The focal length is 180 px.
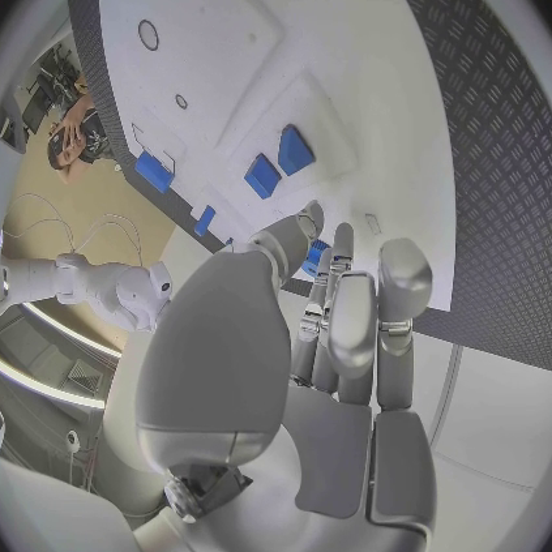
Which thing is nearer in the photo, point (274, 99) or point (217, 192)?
point (274, 99)

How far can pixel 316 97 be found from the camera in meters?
0.07

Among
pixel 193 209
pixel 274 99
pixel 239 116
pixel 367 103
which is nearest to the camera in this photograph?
pixel 367 103

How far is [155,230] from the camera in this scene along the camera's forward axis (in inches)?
55.15

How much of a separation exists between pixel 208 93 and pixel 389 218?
0.14 m

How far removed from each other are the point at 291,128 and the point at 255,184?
0.04m

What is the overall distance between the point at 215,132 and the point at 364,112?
110 mm

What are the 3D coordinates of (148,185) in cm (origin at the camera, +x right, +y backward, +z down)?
(-37.6, -42.3, -21.6)

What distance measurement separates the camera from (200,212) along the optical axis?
0.942ft

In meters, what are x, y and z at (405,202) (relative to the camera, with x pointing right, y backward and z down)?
(0.083, -0.094, -0.039)

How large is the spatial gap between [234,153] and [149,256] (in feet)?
5.64

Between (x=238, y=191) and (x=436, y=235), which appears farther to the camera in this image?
(x=238, y=191)

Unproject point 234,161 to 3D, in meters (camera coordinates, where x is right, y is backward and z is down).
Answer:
(-0.037, -0.145, -0.082)

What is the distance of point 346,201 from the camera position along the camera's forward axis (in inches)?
4.85

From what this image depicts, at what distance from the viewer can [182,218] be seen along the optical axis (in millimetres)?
497

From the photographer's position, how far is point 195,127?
0.13 m

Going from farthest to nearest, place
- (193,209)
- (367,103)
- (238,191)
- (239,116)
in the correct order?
(193,209) → (238,191) → (239,116) → (367,103)

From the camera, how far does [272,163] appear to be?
0.12 meters

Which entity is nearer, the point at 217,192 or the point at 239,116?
the point at 239,116

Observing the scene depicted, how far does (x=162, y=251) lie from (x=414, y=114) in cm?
189.6

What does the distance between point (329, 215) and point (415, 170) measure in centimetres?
7.9

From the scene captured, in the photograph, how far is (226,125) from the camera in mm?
113

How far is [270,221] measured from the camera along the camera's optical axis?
20.6cm
